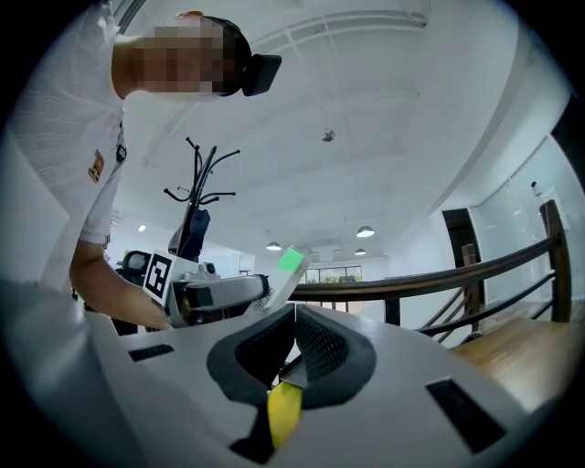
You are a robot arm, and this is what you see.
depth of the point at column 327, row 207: 4.76m
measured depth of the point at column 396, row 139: 2.41m
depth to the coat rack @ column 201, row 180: 0.64m
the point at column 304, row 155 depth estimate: 3.02m
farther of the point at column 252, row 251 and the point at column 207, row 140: the point at column 252, row 251
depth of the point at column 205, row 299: 0.15m
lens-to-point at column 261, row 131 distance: 2.43m
